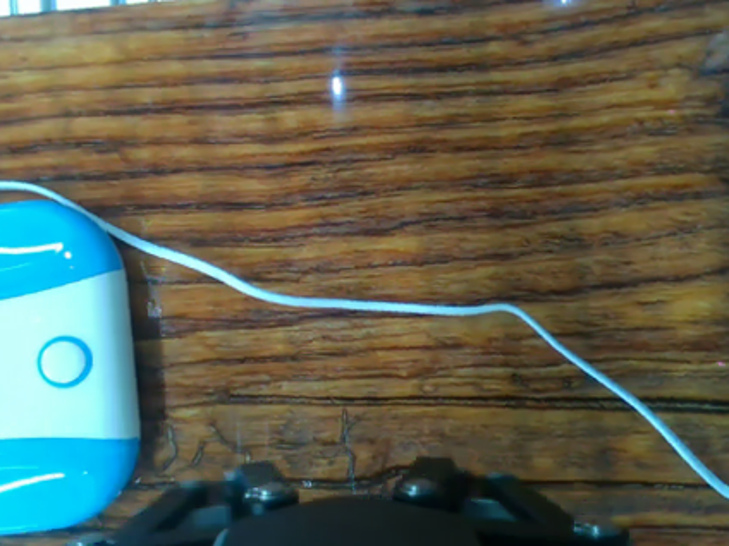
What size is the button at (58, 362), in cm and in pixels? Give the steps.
Real size ~ 2.5 cm
Endpoints: (38, 362), (90, 362)
Size in the image = 90 - 38 = 52 px
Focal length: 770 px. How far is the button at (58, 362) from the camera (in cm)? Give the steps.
Distance from the camera = focal length * real size / size in the image = 770 * 2.5 / 52 = 37.0 cm
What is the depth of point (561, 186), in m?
0.417
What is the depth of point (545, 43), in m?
0.421
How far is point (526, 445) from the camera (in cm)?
41.2
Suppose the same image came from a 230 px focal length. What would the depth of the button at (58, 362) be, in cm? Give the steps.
Distance from the camera = focal length * real size / size in the image = 230 * 2.5 / 52 = 11.1 cm
